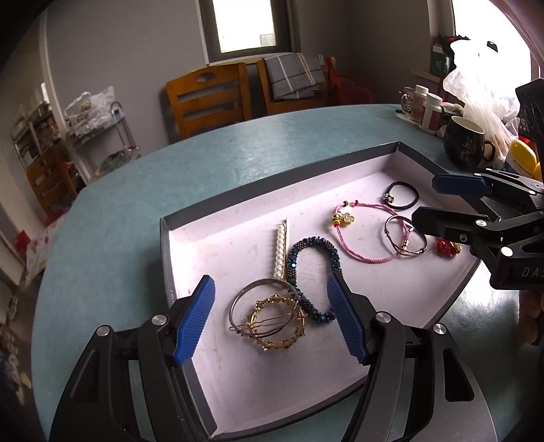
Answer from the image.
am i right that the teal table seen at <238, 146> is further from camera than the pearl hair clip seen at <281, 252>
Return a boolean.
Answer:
true
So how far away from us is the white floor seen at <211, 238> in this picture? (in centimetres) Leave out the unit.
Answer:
19.4
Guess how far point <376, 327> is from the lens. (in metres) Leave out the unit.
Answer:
0.068
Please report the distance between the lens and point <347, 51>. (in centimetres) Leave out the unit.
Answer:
93.8
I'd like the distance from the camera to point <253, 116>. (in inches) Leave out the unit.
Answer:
40.5
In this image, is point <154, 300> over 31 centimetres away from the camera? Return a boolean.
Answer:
false
